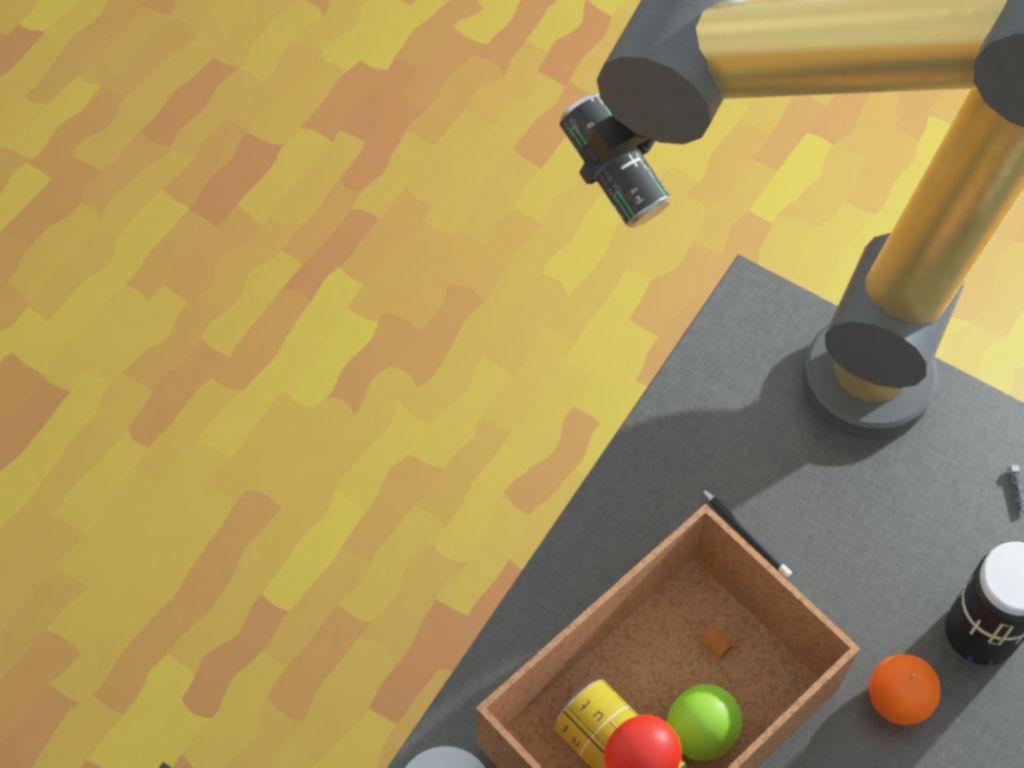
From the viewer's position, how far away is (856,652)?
5.197ft

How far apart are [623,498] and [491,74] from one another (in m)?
1.338

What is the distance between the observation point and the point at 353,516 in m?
2.548

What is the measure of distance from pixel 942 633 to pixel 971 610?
9.8cm

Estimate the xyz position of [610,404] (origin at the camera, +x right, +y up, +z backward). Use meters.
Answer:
(0.152, -0.032, -2.640)

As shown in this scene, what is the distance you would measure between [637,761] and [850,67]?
628 mm

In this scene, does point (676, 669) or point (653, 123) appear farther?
point (676, 669)

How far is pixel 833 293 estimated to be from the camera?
2.738m

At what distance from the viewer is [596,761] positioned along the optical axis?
5.261 feet

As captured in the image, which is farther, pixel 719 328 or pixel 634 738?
pixel 719 328

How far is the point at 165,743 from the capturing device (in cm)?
238.2

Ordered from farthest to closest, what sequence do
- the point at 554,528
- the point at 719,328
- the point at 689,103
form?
the point at 719,328 → the point at 554,528 → the point at 689,103

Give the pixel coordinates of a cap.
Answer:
(716, 643)

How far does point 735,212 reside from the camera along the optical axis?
9.224 ft

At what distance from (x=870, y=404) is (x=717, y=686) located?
0.348 m

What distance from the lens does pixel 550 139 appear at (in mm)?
2880

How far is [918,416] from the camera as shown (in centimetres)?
180.7

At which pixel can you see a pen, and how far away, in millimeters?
(748, 535), 1760 millimeters

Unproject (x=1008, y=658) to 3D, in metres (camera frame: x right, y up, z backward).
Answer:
(0.494, -0.273, -1.699)
